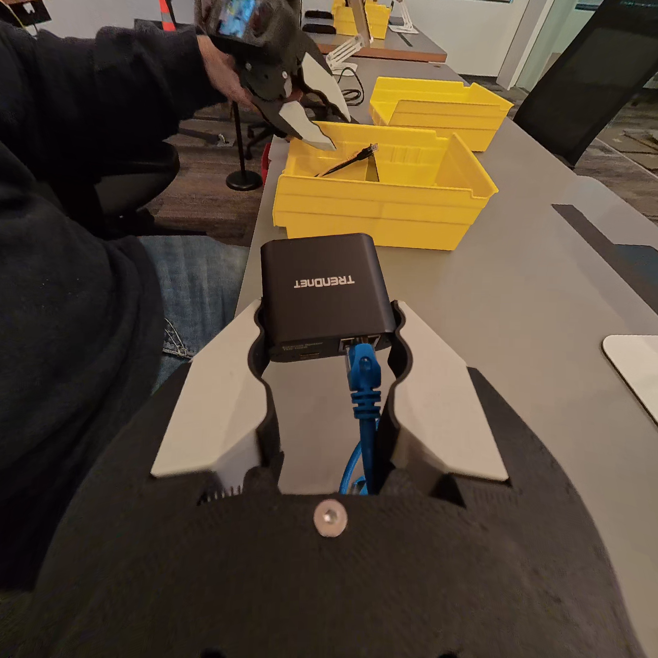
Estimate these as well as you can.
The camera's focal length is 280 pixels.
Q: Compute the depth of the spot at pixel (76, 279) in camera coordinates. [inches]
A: Looks like 9.1 inches.
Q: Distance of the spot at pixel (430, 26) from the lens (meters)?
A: The spot at pixel (430, 26) sits about 3.601 meters away.
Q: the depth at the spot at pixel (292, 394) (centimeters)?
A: About 28.1 centimeters from the camera.
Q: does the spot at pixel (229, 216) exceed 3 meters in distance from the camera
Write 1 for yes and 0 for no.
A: 0
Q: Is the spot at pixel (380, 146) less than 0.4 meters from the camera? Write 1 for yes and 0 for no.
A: 0
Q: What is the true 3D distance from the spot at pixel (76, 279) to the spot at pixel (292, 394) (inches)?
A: The distance is about 8.3 inches.
